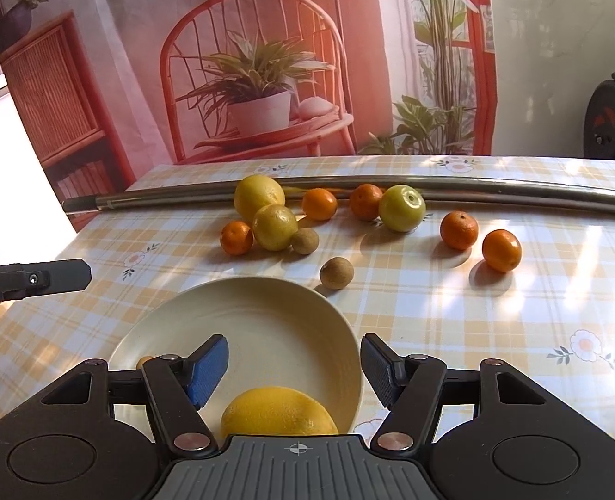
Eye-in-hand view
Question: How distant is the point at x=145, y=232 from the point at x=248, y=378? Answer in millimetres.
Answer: 300 millimetres.

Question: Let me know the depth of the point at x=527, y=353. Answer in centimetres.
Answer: 20.6 centimetres.

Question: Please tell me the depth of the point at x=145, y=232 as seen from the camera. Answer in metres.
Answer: 0.444 metres.

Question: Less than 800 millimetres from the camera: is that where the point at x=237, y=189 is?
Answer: Yes.

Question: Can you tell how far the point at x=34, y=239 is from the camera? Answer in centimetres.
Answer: 98.4 centimetres.

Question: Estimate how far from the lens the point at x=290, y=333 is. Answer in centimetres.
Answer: 26.0 centimetres.

